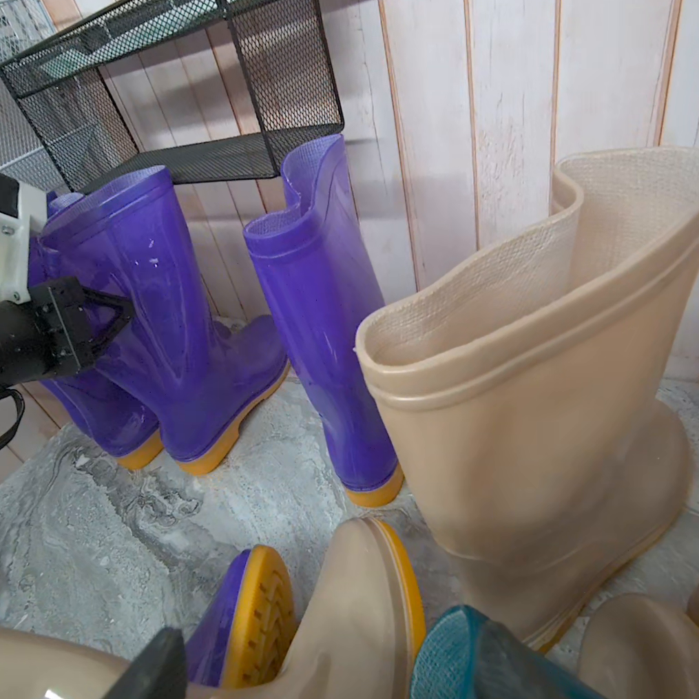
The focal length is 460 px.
Prompt: How far ahead, along the approach direction, is the beige rain boot @ [652, 662] from the gripper fingers, in cm?
Response: 9.9 cm

Prompt: pointing at the beige rain boot @ [652, 662]: required horizontal and vertical move
Answer in cm.
Response: Right 16.9 cm, down 14.4 cm

Prompt: Relative to the gripper, how far over to the left or right is the purple boot @ [197, 372], in cm?
Response: Left 15.2 cm

Prompt: So how far away from us is the purple boot @ [197, 372] in this picture, in cm?
Response: 50.1 cm

